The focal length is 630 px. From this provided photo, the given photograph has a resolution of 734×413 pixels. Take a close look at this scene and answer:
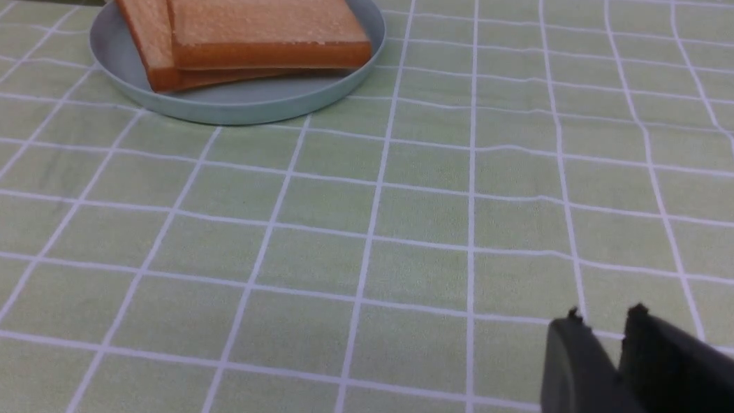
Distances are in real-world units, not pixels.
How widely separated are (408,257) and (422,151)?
80mm

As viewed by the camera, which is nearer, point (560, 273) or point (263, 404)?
point (263, 404)

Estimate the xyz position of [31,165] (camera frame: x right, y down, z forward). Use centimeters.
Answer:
(-17.6, -2.1, 33.2)

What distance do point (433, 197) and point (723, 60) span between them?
0.812 ft

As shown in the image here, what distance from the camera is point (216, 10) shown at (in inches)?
14.77

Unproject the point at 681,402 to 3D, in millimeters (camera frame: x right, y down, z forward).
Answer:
(43, 27, 87)

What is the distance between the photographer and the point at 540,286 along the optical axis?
281mm

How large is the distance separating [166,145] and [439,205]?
15.3 centimetres

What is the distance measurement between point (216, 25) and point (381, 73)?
4.21 inches

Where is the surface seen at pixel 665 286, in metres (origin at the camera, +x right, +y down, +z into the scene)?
(0.132, 0.035, 0.283)

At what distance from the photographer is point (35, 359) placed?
0.247 m

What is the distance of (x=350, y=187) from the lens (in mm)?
326

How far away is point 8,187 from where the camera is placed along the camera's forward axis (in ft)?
1.047

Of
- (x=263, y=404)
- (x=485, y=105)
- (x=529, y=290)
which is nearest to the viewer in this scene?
(x=263, y=404)

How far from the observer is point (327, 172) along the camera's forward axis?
0.334 meters

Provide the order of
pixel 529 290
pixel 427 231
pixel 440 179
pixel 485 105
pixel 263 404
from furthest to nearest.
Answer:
1. pixel 485 105
2. pixel 440 179
3. pixel 427 231
4. pixel 529 290
5. pixel 263 404

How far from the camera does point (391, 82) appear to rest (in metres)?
0.400

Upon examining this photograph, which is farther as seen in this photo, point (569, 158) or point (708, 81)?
point (708, 81)

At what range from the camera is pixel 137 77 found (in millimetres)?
396

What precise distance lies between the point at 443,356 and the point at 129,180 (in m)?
0.184

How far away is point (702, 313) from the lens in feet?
0.894

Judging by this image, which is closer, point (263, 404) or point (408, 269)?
point (263, 404)

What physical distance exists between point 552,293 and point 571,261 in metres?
0.023
